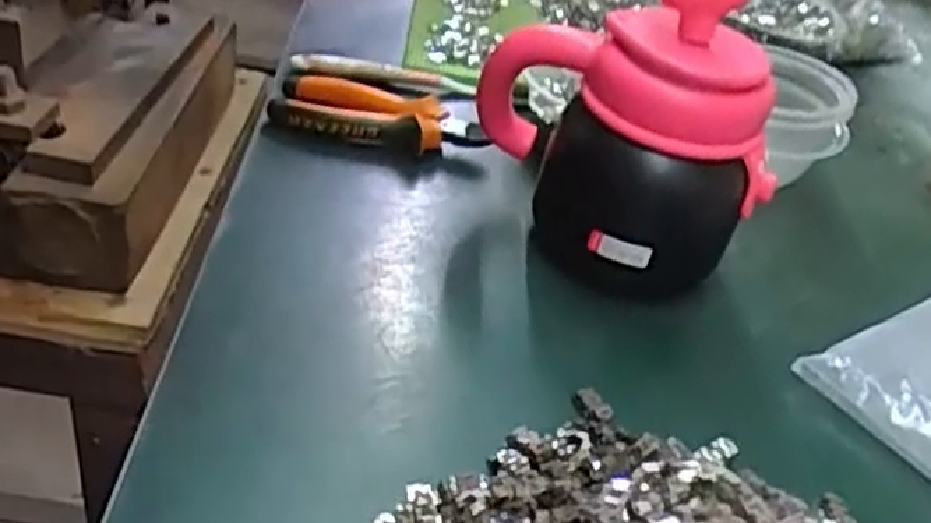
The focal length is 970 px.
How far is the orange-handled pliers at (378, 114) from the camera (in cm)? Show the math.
Edges: (272, 99), (491, 143)
True size across the line of sight ≈ 15.7 cm
Size in the image = √((491 - 272)² + (143 - 99)²) = 223 px
Distance from the camera = focal length × true size / size in the image = 970 × 15.7 / 223 = 68.3 cm
